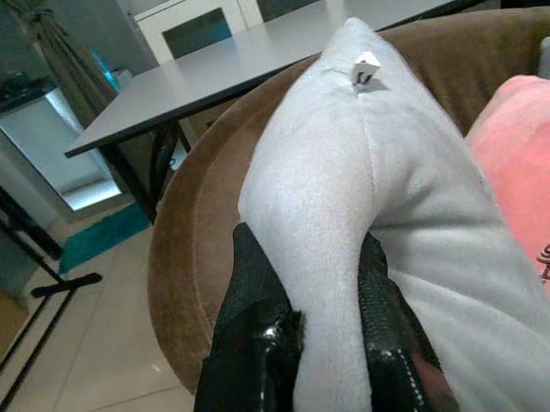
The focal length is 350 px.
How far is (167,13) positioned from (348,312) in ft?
4.446

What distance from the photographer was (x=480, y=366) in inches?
3.55

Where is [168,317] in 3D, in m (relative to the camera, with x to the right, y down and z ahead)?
(-0.133, 0.143, 0.429)

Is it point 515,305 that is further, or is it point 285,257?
point 515,305

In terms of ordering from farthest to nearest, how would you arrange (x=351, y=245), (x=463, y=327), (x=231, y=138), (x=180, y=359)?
(x=231, y=138) → (x=180, y=359) → (x=463, y=327) → (x=351, y=245)

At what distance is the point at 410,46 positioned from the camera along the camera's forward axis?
21.86 inches

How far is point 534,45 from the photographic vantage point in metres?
0.493

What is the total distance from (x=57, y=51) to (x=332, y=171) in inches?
67.12

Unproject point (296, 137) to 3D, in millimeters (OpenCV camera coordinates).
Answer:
(5, -15, 81)

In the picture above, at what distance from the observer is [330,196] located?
0.209ft

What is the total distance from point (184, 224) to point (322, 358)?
0.442m

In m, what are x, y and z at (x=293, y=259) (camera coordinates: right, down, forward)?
(0.003, 0.010, 0.061)

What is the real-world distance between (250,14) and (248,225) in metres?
1.296

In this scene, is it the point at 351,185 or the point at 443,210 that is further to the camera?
the point at 443,210

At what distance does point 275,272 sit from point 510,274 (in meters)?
0.078

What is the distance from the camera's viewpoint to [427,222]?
100 millimetres

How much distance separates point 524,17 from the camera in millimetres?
511

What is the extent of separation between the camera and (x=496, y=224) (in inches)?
4.22

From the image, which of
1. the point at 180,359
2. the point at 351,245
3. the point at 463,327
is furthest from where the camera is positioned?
the point at 180,359

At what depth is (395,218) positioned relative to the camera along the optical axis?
0.096 metres

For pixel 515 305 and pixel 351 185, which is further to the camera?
pixel 515 305

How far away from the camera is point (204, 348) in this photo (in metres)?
0.418

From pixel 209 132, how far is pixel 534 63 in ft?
1.609
